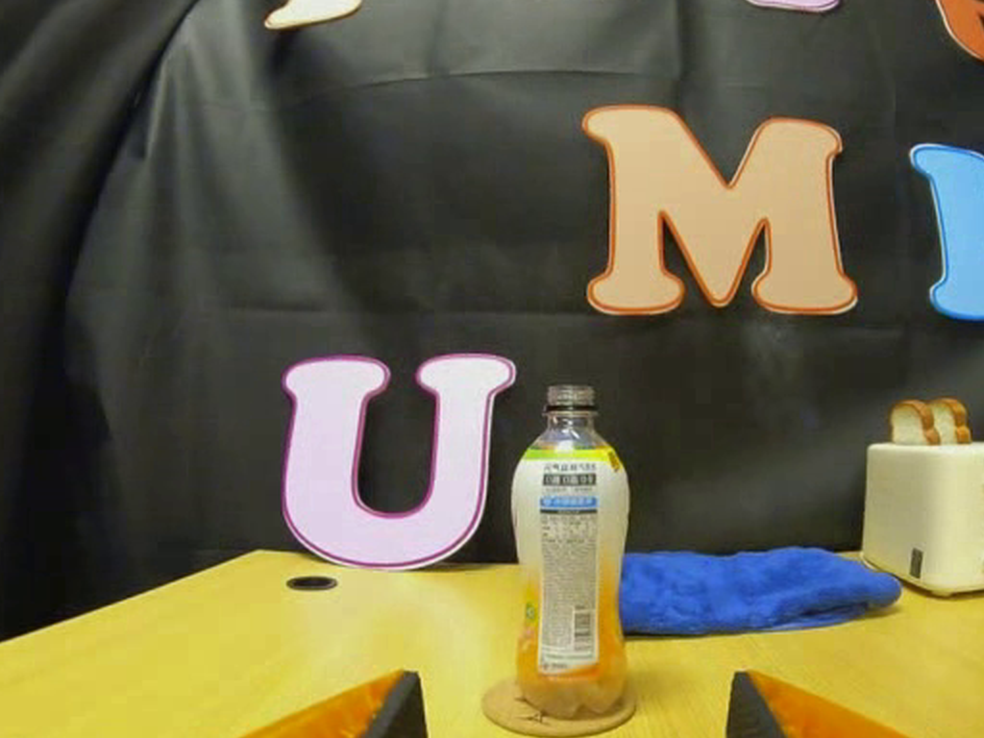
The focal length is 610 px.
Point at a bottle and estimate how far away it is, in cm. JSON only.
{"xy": [565, 483], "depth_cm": 28.4}
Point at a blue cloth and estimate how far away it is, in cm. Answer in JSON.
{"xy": [788, 589], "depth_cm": 49.0}
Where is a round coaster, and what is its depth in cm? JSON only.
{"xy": [506, 708], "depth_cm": 31.2}
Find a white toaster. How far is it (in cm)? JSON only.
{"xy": [950, 492], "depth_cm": 48.0}
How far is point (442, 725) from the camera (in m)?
0.30
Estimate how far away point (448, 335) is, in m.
0.73
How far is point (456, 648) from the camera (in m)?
0.43
